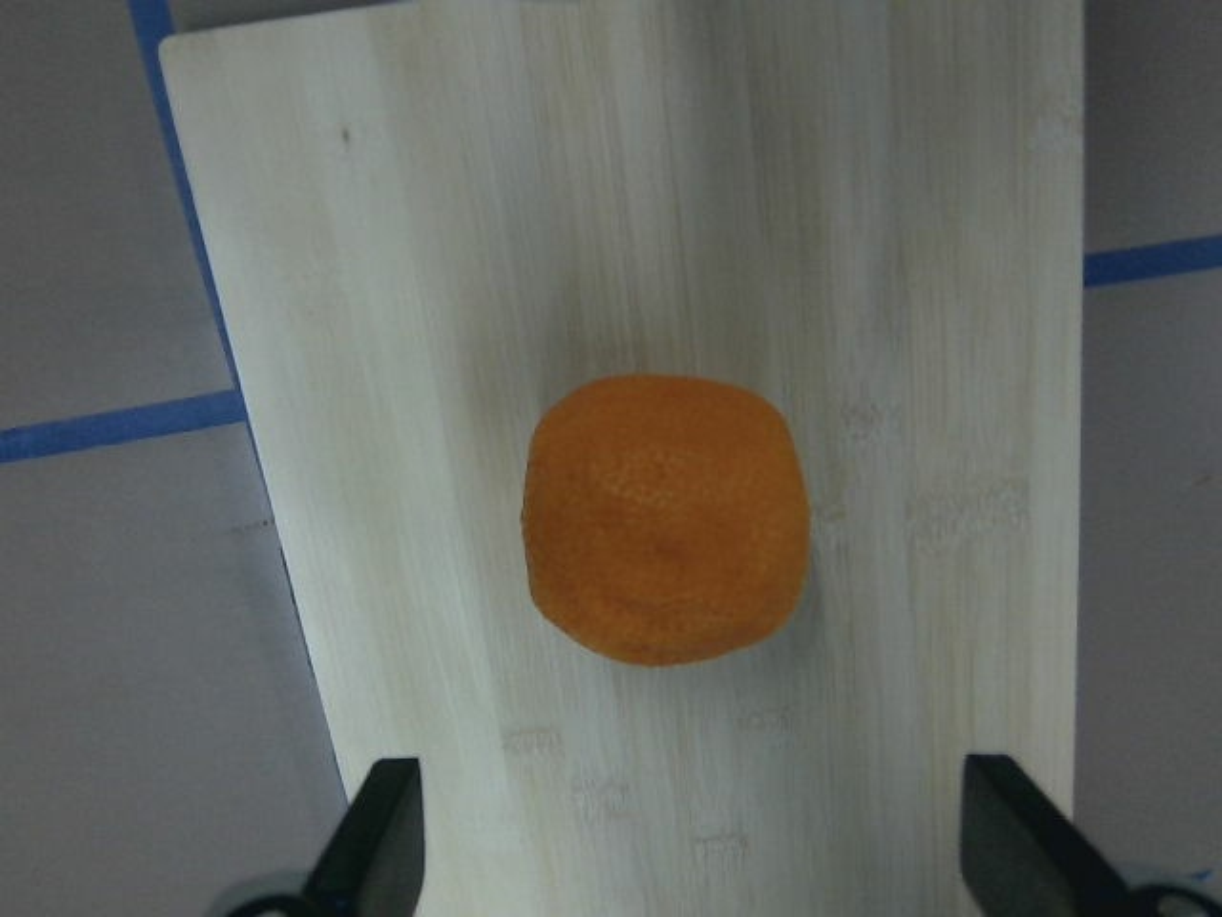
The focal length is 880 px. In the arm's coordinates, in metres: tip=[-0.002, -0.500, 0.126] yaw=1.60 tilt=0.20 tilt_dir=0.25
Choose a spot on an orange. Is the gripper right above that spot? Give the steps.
Orange: pixel (663, 507)
Going straight down, the gripper lands at: (661, 653)
Error right in the picture ≈ 0.000 m
Error up in the picture ≈ 0.037 m
Picture right, in the arm's axes = (cos(yaw), sin(yaw)) = (cos(1.60), sin(1.60)) = (-0.029, 1.000)
Picture up, in the arm's axes = (-sin(yaw), cos(yaw)) = (-1.000, -0.029)
Move = error right * picture right + error up * picture up = 0.000 * (-0.029, 1.000) + 0.037 * (-1.000, -0.029) = (-0.037, -0.001) m
New position = tip + move = (-0.002, -0.500) + (-0.037, -0.001) = (-0.039, -0.501) m
Distance to move = sqrt((-0.037)^2 + (-0.001)^2) = 0.037 m
Lined up (within 0.02 m)? 0.037 >= 0.02, so no
